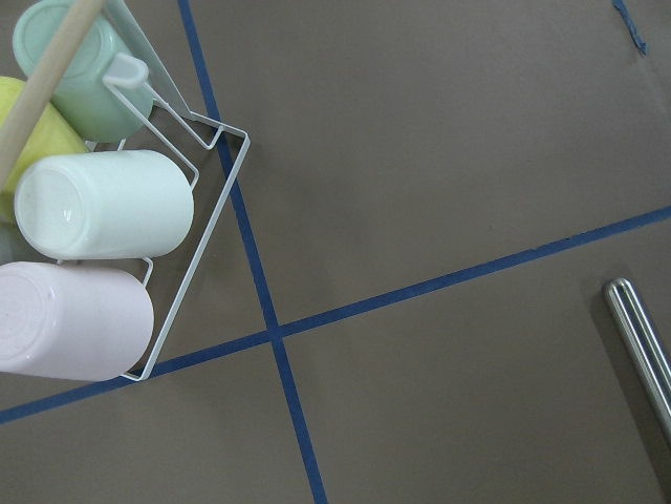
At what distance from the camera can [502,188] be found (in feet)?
1.419

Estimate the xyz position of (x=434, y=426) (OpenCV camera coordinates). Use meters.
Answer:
(0.080, 0.139, 0.396)

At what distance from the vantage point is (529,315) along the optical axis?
412 mm

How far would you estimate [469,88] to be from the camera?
1.476ft

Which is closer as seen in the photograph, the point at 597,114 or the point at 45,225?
the point at 45,225

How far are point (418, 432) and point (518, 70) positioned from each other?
1.101 feet

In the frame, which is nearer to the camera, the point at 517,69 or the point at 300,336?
the point at 300,336

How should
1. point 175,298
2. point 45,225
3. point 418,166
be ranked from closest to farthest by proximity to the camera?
point 45,225
point 175,298
point 418,166

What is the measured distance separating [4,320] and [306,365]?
221mm

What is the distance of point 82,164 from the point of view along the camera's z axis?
0.885ft

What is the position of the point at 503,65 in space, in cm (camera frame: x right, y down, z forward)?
(15.6, -17.6, 45.4)

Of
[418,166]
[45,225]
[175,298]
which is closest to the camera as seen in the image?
[45,225]

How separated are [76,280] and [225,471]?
0.206m

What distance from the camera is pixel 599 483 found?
0.387 m

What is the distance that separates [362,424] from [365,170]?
0.711 ft

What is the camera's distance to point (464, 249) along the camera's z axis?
42.2cm

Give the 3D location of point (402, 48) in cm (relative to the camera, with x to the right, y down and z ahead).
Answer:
(6.2, -19.3, 45.8)

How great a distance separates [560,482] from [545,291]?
0.153 meters

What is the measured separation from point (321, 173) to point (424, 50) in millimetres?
154

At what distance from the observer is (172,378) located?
0.403 metres

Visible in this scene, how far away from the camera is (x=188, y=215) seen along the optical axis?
0.332 m

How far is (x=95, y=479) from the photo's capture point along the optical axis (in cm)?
38.9
